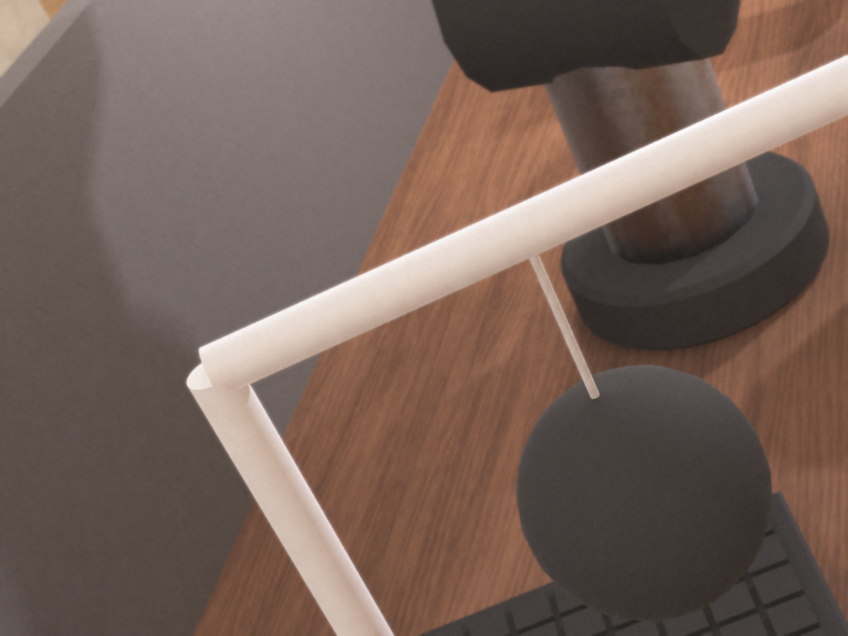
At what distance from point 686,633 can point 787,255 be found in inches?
9.19

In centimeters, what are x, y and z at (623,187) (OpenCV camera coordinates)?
(4.0, -2.6, 32.8)

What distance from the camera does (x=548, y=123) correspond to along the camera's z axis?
1.068 meters

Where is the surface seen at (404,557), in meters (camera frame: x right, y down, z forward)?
(-0.009, 0.111, 0.764)

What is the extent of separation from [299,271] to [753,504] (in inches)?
24.04

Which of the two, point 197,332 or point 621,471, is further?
point 197,332

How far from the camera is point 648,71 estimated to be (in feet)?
2.482

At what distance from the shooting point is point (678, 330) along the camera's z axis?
799 mm

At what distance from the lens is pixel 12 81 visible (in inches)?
29.34

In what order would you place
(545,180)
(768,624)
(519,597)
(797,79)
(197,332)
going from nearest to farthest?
1. (797,79)
2. (768,624)
3. (519,597)
4. (197,332)
5. (545,180)

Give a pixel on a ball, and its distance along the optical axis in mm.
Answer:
[644, 493], 342 mm

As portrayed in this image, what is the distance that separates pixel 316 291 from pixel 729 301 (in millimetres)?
267

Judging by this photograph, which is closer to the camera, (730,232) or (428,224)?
(730,232)

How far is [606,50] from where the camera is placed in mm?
736

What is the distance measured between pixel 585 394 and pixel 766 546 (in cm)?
31.7

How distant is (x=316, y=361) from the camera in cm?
94.0

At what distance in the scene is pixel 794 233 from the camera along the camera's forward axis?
2.604 ft

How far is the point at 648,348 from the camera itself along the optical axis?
2.670ft
